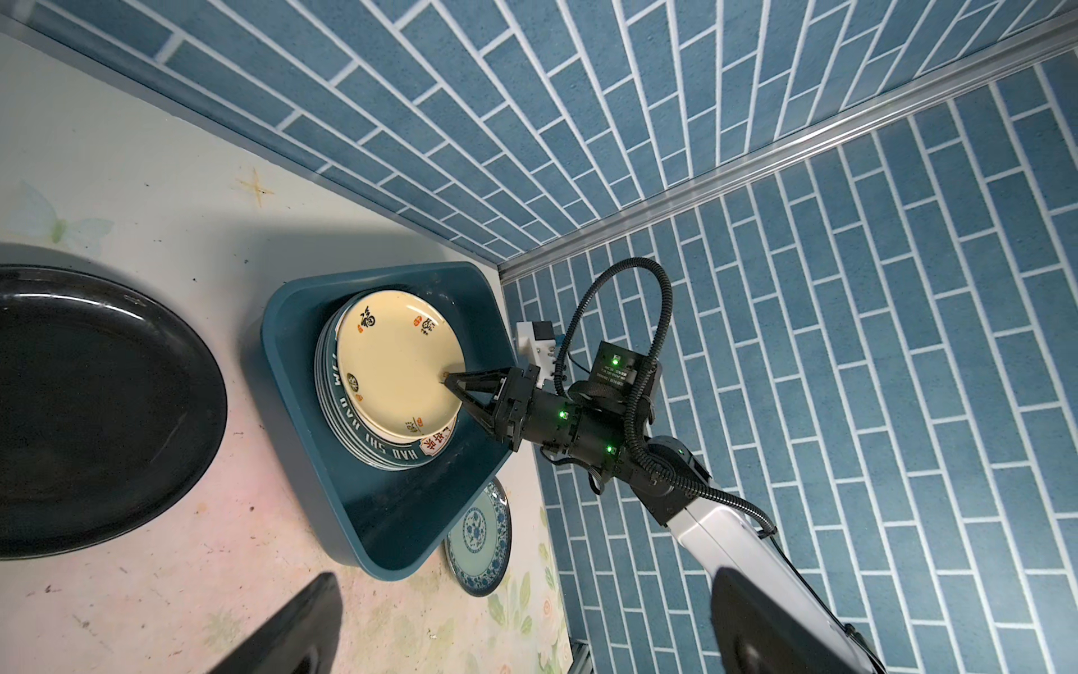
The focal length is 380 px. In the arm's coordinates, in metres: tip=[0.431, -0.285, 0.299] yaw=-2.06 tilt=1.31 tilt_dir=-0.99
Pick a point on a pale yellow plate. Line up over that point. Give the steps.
Pale yellow plate: pixel (398, 347)
Spot straight below the gripper: (80, 608)
Error right in the image ≈ 0.141 m
Error up in the image ≈ 0.229 m
Image right, in the arm's axes = (cos(yaw), sin(yaw)) = (cos(-2.06), sin(-2.06)) = (-0.470, -0.883)
Image up, in the arm's axes = (-sin(yaw), cos(yaw)) = (0.883, -0.470)
Move = error right * image right + error up * image up = 0.141 * (-0.470, -0.883) + 0.229 * (0.883, -0.470) = (0.136, -0.232) m
Goal = tip + move = (0.431, -0.285) + (0.136, -0.232) = (0.567, -0.517) m
Length of the move = sqrt(0.136^2 + (-0.232)^2) = 0.269 m
Lined up to begin with (within 0.02 m)? 0.269 >= 0.02, so no
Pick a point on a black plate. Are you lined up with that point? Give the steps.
Black plate: pixel (114, 408)
Spot straight below the gripper: (80, 608)
Error right in the image ≈ -0.031 m (measured in the arm's xy plane; from this camera angle, the point appears right of the landing spot)
Error up in the image ≈ 0.100 m
Image right, in the arm's axes = (cos(yaw), sin(yaw)) = (cos(-2.06), sin(-2.06)) = (-0.470, -0.883)
Image up, in the arm's axes = (-sin(yaw), cos(yaw)) = (0.883, -0.470)
Move = error right * image right + error up * image up = -0.031 * (-0.470, -0.883) + 0.100 * (0.883, -0.470) = (0.103, -0.020) m
Goal = tip + move = (0.431, -0.285) + (0.103, -0.020) = (0.534, -0.305) m
Length of the move = sqrt(0.103^2 + (-0.020)^2) = 0.105 m
Lined up (within 0.02 m)? 0.105 >= 0.02, so no
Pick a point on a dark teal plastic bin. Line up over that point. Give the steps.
Dark teal plastic bin: pixel (379, 515)
Spot straight below the gripper: (80, 608)
Error right in the image ≈ 0.192 m
Error up in the image ≈ 0.078 m
Image right, in the arm's axes = (cos(yaw), sin(yaw)) = (cos(-2.06), sin(-2.06)) = (-0.470, -0.883)
Image up, in the arm's axes = (-sin(yaw), cos(yaw)) = (0.883, -0.470)
Move = error right * image right + error up * image up = 0.192 * (-0.470, -0.883) + 0.078 * (0.883, -0.470) = (-0.021, -0.206) m
Goal = tip + move = (0.431, -0.285) + (-0.021, -0.206) = (0.410, -0.491) m
Length of the move = sqrt((-0.021)^2 + (-0.206)^2) = 0.207 m
Lined up to begin with (within 0.02 m)? 0.207 >= 0.02, so no
